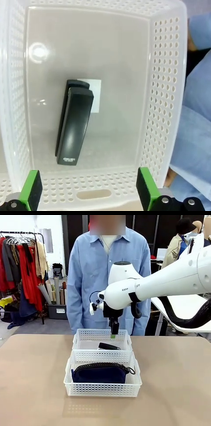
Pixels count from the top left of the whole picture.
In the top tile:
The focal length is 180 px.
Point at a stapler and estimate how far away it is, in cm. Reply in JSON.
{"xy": [74, 124], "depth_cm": 21.8}
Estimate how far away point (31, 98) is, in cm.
24.6
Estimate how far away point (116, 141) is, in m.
0.29
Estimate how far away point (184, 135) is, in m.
0.35
